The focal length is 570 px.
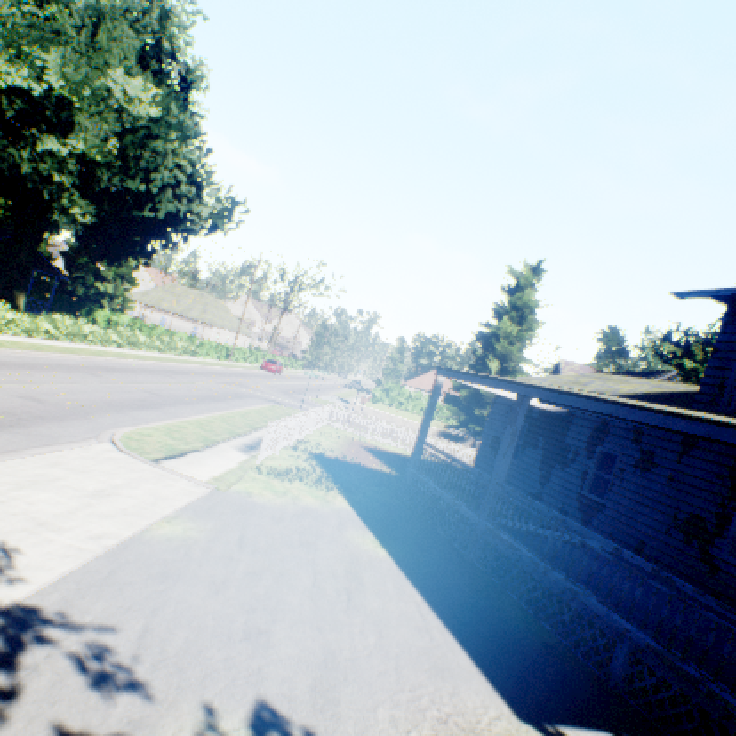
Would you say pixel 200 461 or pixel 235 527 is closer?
pixel 235 527

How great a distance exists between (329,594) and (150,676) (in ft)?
12.4

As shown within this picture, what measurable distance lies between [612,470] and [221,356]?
4970 cm

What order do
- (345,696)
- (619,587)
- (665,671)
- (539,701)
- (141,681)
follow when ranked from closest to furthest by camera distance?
(141,681) → (345,696) → (539,701) → (665,671) → (619,587)

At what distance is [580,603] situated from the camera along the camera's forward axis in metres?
9.95

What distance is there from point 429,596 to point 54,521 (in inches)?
253

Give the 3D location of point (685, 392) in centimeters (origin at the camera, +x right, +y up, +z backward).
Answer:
(1091, -90, -1994)

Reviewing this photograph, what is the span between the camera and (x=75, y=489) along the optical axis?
9.80 m

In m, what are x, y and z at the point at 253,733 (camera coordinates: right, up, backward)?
(-1.09, -3.47, -5.19)

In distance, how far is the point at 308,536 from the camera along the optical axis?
37.8 feet

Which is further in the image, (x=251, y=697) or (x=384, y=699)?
(x=384, y=699)

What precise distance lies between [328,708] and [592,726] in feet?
12.6

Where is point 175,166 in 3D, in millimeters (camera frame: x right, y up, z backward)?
(-11198, 11545, -33179)

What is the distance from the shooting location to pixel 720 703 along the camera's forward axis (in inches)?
277

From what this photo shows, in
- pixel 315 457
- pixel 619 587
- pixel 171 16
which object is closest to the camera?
pixel 619 587

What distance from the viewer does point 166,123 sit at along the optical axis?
3319 cm

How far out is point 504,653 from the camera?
8.78 meters

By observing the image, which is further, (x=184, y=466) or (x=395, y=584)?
(x=184, y=466)

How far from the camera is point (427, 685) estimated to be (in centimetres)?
708

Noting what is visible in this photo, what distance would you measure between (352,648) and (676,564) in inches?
406

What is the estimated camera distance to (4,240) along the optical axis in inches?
1676

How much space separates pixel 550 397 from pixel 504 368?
3546cm

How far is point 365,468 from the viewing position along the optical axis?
21.4 meters
